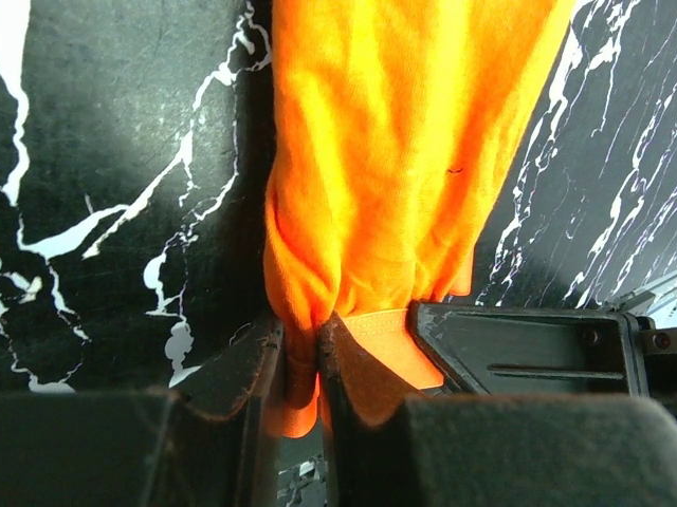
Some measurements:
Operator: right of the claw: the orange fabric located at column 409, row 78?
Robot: yes
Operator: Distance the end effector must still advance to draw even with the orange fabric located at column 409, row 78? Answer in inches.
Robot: 1.0
